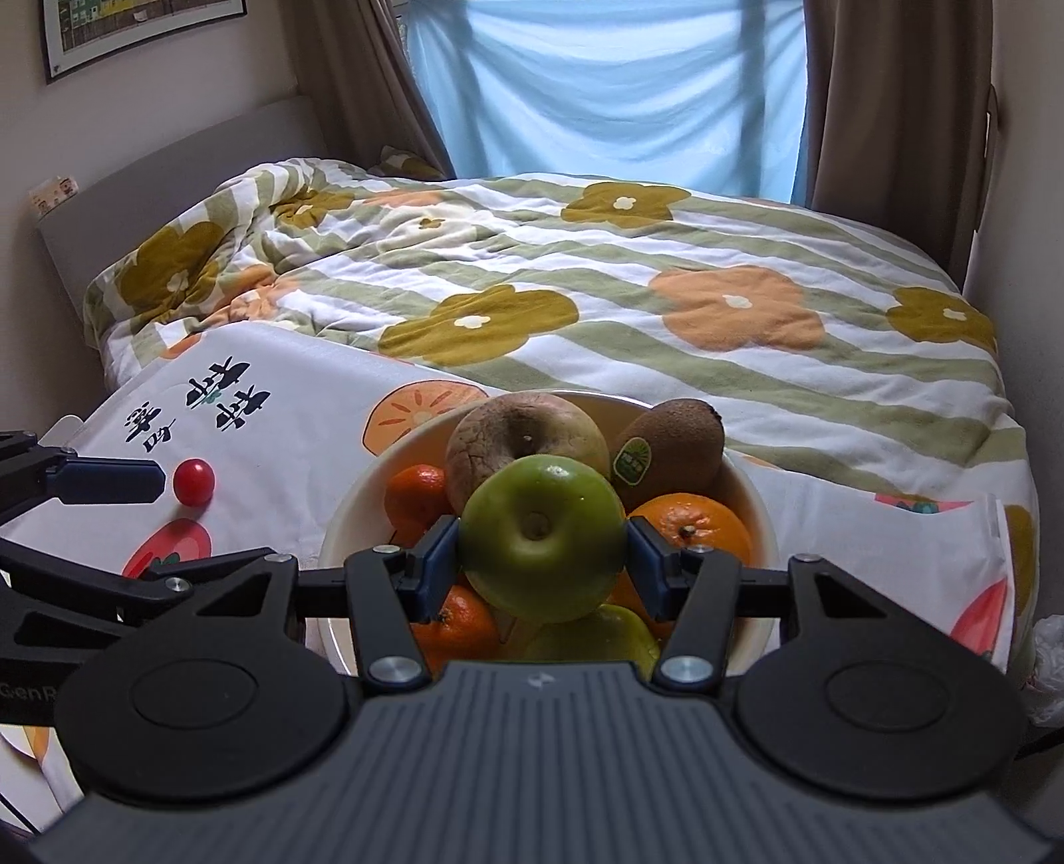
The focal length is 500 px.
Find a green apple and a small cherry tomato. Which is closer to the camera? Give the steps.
Green apple: at (540, 532), depth ≈ 12.2 cm
Small cherry tomato: at (193, 478), depth ≈ 26.5 cm
Compare the depths: 12.2 < 26.5
Closer: green apple
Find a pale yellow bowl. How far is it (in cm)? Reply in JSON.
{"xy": [360, 523], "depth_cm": 22.3}
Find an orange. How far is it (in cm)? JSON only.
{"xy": [463, 631], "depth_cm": 17.2}
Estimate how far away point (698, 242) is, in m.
0.874
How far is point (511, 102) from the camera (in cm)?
138.7
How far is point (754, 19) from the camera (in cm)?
93.3
